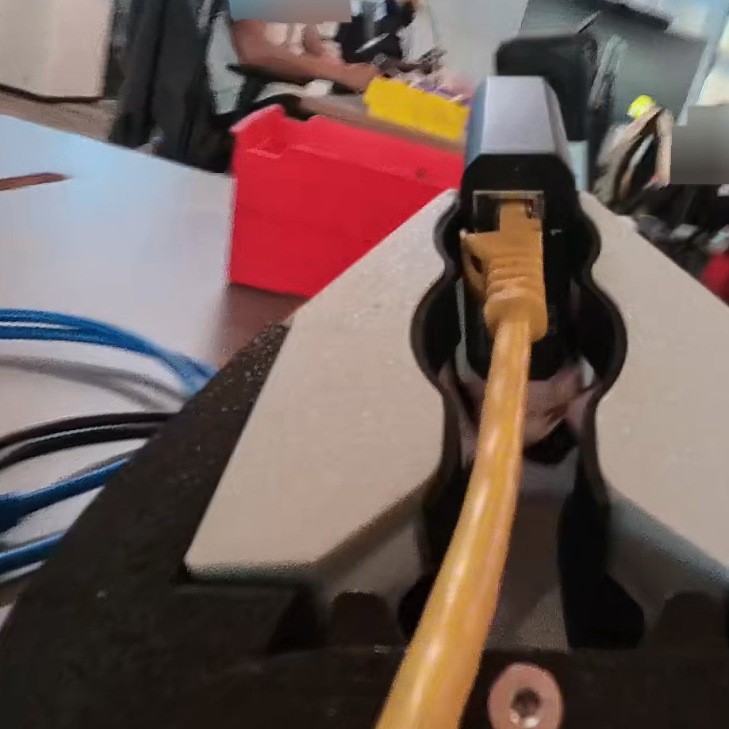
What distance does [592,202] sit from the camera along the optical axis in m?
0.114

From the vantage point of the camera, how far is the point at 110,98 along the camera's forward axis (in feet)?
15.708

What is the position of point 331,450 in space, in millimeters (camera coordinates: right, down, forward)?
(-2, 9, 81)

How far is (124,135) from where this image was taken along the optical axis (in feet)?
6.916

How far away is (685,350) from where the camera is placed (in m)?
0.082

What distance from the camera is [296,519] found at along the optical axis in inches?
2.94

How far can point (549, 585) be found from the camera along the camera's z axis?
0.825 feet

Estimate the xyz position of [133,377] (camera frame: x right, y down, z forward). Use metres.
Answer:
(-0.098, 0.000, 0.332)

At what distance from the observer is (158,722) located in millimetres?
59

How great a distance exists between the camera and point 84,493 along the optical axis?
25.9 cm

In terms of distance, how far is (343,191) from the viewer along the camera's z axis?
1.349 feet
